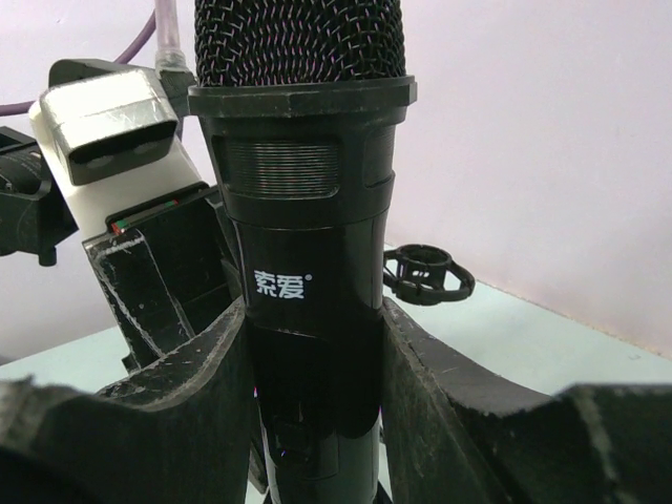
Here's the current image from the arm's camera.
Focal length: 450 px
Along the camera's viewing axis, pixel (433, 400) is 6.9 centimetres out.
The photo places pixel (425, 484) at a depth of 7.2 centimetres.
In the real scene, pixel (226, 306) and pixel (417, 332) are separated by 12.9 centimetres, point to point.
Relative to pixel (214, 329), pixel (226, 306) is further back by 10.6 centimetres.
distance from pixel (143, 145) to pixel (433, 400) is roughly 15.3 centimetres
